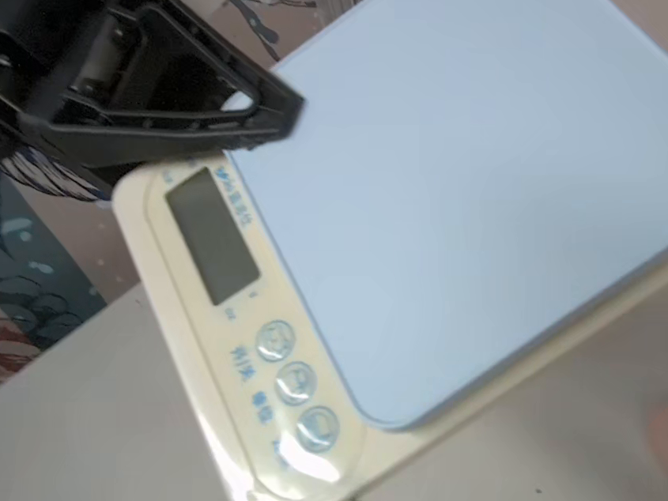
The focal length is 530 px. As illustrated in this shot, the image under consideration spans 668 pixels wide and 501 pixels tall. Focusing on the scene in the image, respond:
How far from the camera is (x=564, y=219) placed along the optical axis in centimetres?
13.8

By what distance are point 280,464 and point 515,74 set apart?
12.7 centimetres

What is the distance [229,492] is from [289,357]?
3.9cm

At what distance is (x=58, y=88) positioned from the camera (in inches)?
7.55

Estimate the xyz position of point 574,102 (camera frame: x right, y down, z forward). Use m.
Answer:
(0.070, -0.039, 0.149)

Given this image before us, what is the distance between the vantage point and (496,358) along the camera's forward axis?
0.133 meters

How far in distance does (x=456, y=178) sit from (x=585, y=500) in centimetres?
28.3

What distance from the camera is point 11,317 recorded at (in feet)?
2.115

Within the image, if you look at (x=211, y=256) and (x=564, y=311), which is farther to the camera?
(x=211, y=256)

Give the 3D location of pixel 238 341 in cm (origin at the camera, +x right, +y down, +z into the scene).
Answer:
(-2.8, 2.7, 16.7)

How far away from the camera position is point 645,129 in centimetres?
13.9

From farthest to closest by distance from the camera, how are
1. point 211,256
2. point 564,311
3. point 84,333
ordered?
point 84,333, point 211,256, point 564,311

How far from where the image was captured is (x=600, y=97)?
0.480 feet

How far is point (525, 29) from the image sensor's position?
16.2cm

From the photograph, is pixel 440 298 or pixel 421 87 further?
pixel 421 87

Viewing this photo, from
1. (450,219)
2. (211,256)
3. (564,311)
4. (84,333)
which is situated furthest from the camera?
(84,333)

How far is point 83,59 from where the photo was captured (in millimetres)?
193

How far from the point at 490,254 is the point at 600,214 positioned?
3.0 centimetres

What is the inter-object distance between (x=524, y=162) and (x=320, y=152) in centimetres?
6.5

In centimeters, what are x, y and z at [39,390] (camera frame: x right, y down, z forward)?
(-29.1, 13.4, 56.7)

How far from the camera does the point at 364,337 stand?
5.88 inches

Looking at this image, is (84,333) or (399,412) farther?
(84,333)
